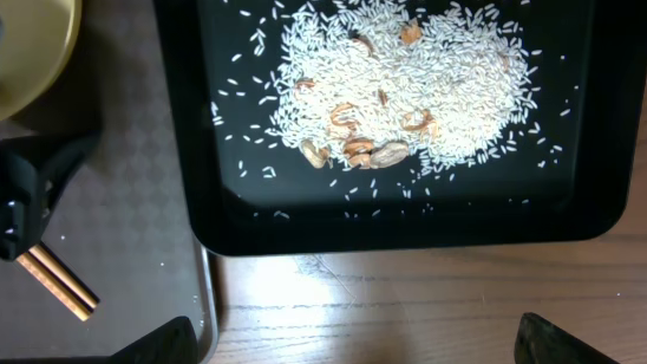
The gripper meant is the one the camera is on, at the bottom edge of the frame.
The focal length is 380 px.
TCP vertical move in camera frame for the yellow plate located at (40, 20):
up
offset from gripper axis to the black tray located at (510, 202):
12 cm right / 4 cm down
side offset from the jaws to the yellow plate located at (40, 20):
19 cm left
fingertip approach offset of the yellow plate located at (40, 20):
19 cm
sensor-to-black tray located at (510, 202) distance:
27 cm
